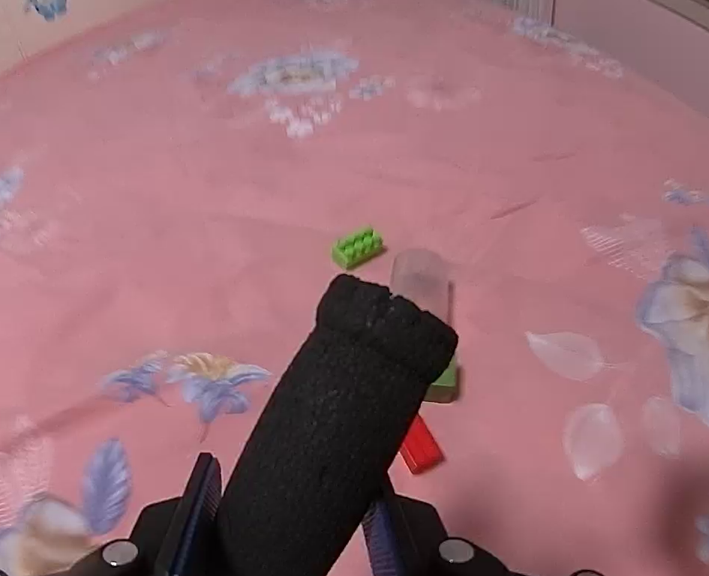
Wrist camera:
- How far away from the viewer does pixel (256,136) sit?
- Pixel (256,136) has a depth from the camera of 591 mm.
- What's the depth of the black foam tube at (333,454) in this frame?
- Looking through the camera, the black foam tube at (333,454) is about 87 mm away.
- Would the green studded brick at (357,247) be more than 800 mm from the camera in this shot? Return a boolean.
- false
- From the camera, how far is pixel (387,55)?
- The camera sees pixel (387,55) at a depth of 761 mm.
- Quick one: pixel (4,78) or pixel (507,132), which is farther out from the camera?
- Depth comparison of pixel (507,132) and pixel (4,78): the farther is pixel (4,78).
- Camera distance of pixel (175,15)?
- The z-distance from the camera to pixel (175,15) is 1228 mm.
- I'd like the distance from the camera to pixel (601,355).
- The distance from the camera to pixel (601,355) is 331 mm.
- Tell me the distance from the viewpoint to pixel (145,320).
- Along the camera's viewing axis, pixel (145,320) is 382 mm out.
